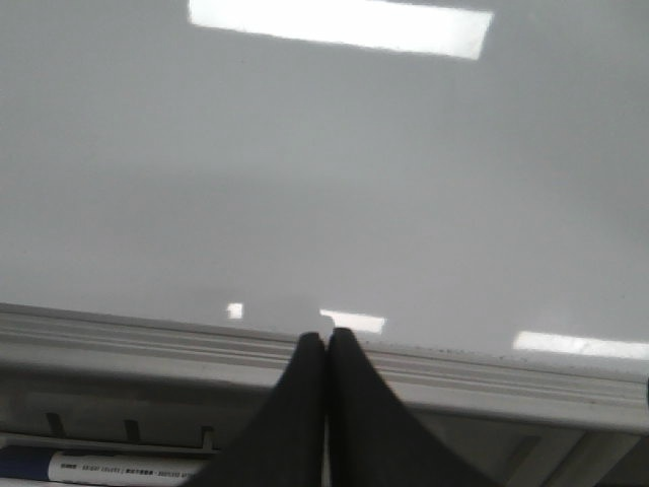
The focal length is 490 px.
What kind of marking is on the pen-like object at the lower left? It has small dark printed text on a white background.
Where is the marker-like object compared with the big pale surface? It is below the pale surface and its ridged edge, at the lower left of the picture.
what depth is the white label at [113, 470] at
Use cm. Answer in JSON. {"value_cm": 26.6}
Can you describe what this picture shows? A smooth, pale grey-white surface with bright light reflections fills most of the view, with a ridged light-coloured edge below it, a dark pointed gripper shape at the bottom centre, and a marker-like object with a dark blue end at the lower left.
